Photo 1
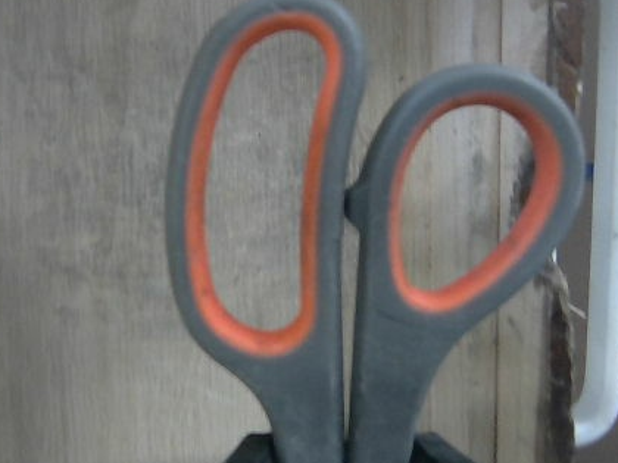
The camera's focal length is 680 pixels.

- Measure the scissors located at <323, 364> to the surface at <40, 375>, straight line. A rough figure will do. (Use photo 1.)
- 14 centimetres
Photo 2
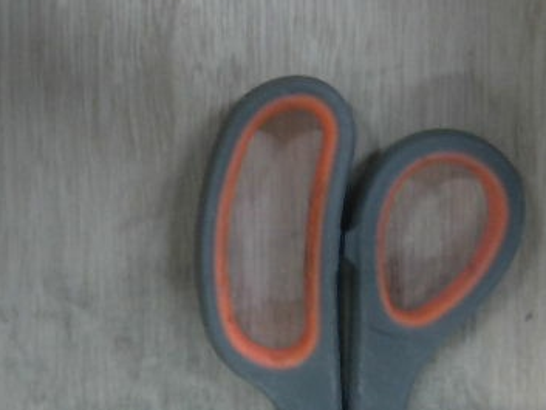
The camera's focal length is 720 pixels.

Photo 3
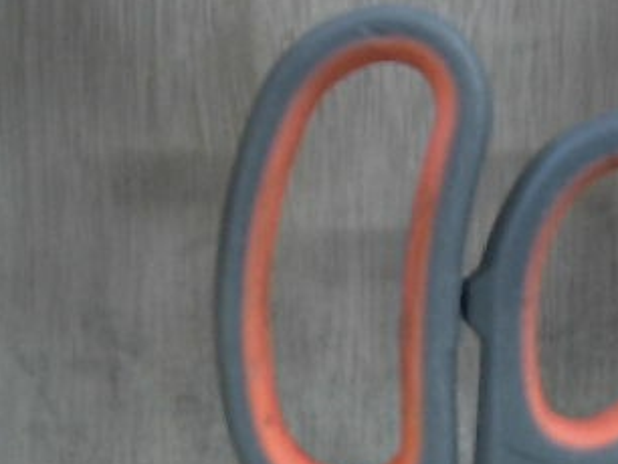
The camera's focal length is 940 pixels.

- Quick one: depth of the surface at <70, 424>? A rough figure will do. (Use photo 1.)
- 24 centimetres
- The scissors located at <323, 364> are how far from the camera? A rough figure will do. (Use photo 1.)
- 14 centimetres
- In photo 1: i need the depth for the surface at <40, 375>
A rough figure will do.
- 24 centimetres
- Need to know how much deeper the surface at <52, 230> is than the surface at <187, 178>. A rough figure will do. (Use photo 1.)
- 9 centimetres
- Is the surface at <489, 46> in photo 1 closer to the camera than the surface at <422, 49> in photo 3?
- no
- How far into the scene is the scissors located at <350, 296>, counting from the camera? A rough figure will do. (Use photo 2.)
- 18 centimetres
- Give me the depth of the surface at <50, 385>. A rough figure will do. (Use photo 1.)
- 24 centimetres
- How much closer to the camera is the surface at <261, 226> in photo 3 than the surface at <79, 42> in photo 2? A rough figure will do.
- 3 centimetres
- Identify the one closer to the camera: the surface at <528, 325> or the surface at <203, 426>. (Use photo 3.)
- the surface at <528, 325>
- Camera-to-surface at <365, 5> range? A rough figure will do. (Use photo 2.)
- 18 centimetres
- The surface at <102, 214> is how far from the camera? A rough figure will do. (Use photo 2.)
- 18 centimetres
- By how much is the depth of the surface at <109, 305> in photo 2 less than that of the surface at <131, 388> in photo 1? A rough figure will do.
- 7 centimetres
